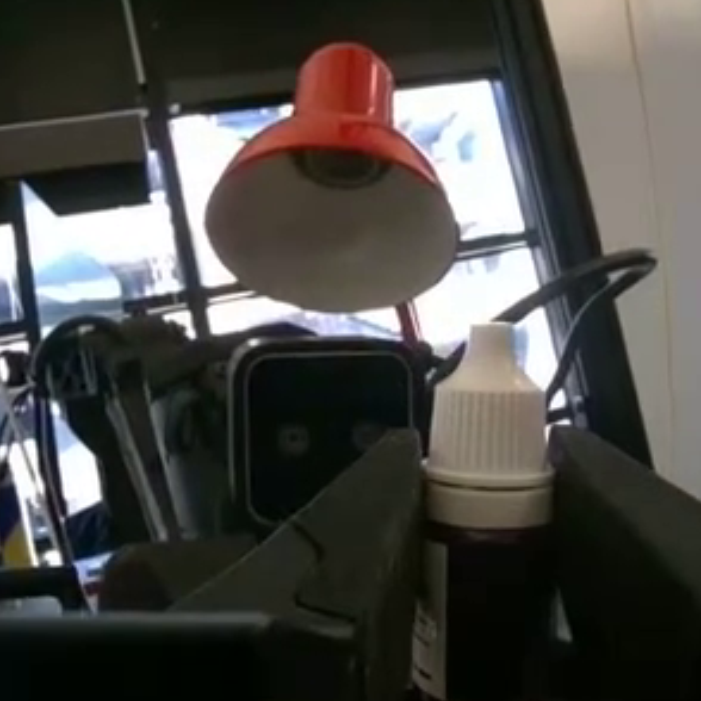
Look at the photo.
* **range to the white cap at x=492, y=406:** 3.6in
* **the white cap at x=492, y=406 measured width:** 0.5in
